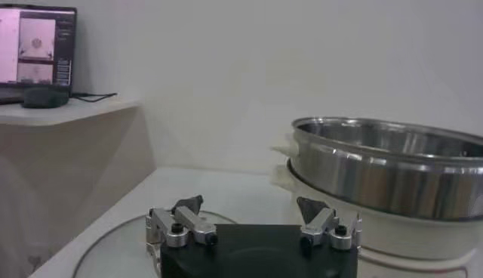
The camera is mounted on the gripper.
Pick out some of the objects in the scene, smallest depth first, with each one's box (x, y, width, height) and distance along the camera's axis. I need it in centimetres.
1. stainless steel steamer pot: [288, 117, 195, 104]; 26.7 cm
2. white electric cooker base: [272, 165, 211, 113]; 28.7 cm
3. black round device: [22, 88, 47, 20]; 52.0 cm
4. laptop: [0, 4, 77, 100]; 72.4 cm
5. black cable: [71, 92, 47, 11]; 74.3 cm

